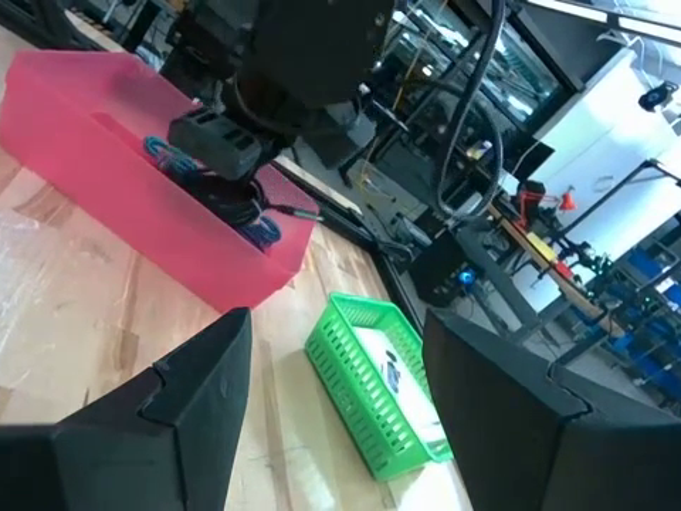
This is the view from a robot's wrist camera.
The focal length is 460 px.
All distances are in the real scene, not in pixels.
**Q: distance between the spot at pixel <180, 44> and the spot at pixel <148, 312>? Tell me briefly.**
33.8 centimeters or so.

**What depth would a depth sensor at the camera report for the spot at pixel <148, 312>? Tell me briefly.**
30.8 centimeters.

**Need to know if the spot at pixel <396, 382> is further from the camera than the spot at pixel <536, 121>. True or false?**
False.

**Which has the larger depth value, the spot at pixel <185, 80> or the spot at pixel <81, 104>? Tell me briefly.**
Farther: the spot at pixel <185, 80>

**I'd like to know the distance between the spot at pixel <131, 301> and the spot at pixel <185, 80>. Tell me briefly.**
They're about 32.9 centimeters apart.

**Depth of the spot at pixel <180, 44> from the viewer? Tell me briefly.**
The spot at pixel <180, 44> sits about 49.9 centimeters away.

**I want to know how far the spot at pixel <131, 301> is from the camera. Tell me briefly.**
Close to 30.4 centimeters.

